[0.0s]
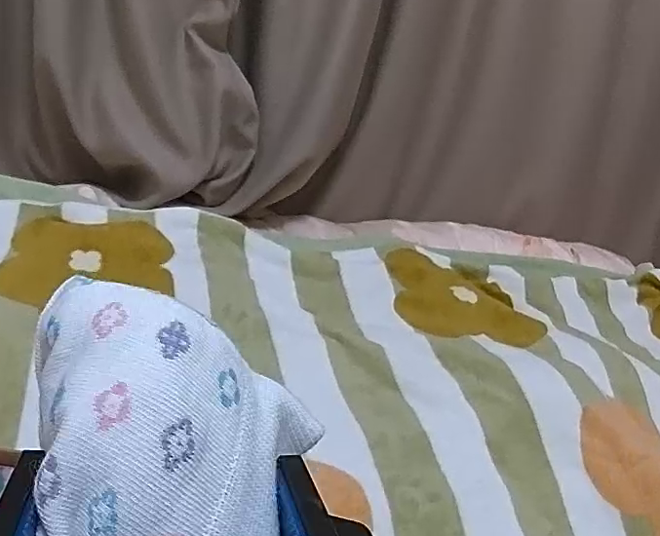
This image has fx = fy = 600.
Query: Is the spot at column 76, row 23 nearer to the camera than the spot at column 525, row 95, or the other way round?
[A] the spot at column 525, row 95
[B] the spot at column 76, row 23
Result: B
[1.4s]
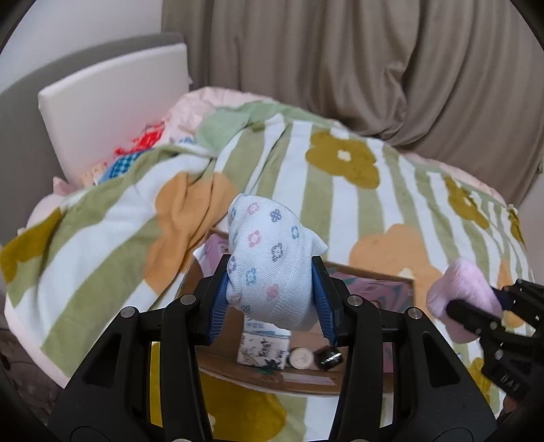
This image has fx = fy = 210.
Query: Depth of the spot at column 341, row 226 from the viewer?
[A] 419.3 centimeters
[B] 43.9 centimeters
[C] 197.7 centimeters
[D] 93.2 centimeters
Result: B
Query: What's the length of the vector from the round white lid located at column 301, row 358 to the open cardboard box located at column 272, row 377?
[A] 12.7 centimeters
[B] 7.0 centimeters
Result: B
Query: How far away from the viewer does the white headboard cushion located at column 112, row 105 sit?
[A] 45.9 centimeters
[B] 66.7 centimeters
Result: A
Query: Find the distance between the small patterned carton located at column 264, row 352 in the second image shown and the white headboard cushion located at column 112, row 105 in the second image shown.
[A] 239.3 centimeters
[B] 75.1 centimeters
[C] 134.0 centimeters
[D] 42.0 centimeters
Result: B
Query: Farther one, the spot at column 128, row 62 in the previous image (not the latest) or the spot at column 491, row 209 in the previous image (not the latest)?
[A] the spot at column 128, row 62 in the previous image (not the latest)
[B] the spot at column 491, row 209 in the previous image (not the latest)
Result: B
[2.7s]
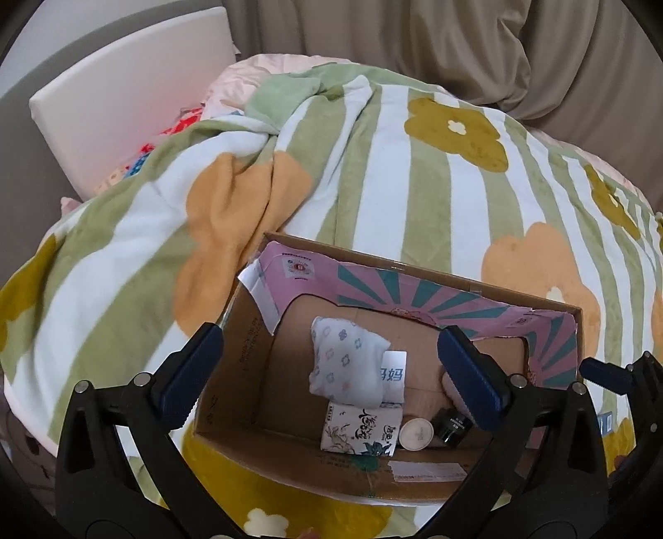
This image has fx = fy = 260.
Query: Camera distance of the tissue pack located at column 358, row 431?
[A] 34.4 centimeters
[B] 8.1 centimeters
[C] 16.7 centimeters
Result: C
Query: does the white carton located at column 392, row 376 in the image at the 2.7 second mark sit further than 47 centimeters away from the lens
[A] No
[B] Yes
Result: A
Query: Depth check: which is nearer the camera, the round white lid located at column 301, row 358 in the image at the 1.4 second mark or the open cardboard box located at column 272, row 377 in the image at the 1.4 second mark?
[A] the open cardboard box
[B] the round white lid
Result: A
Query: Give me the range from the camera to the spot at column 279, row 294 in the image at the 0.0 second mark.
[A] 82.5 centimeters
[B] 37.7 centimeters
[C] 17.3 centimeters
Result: A
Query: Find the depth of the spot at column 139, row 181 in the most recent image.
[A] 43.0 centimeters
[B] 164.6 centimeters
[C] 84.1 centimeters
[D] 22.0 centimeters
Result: D
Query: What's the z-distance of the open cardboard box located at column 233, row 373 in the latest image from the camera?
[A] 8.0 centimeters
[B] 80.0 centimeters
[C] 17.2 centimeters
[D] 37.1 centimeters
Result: C
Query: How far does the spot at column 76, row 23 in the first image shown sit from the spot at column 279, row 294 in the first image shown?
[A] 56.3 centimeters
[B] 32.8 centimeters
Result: A
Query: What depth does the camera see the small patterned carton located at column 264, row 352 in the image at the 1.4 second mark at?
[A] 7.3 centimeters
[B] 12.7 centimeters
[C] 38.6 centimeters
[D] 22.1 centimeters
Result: D
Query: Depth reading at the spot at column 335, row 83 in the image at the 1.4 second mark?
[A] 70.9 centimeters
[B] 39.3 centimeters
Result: A
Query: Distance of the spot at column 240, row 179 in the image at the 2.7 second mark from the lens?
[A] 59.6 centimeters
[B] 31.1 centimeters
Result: B
